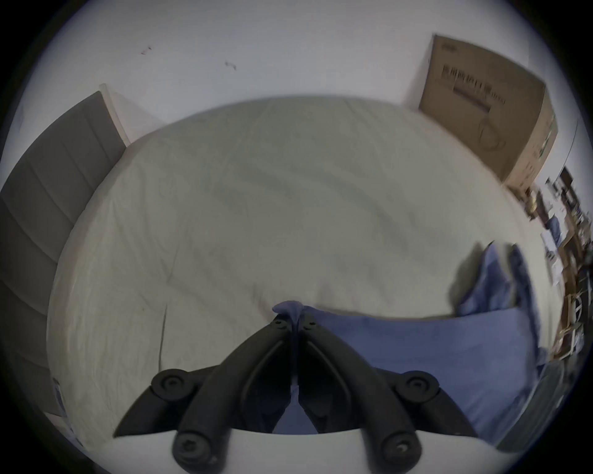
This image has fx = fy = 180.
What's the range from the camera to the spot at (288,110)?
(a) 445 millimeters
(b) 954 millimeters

(a) 445 millimeters

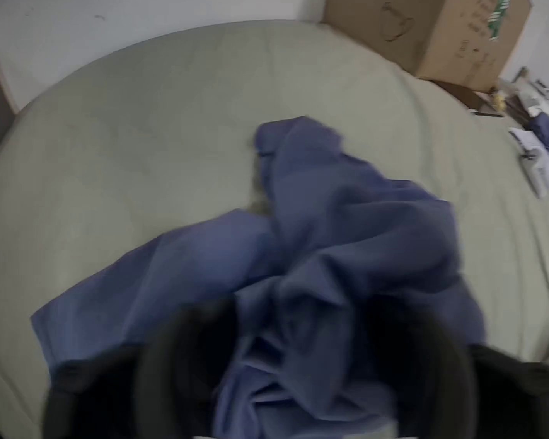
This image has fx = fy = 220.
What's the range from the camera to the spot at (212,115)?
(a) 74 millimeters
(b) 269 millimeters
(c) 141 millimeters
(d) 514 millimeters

(b) 269 millimeters

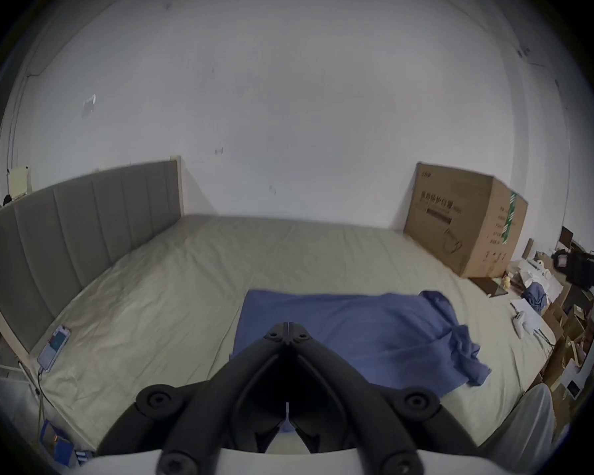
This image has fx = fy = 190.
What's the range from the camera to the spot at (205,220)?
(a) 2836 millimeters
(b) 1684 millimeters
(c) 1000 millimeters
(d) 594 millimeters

(c) 1000 millimeters

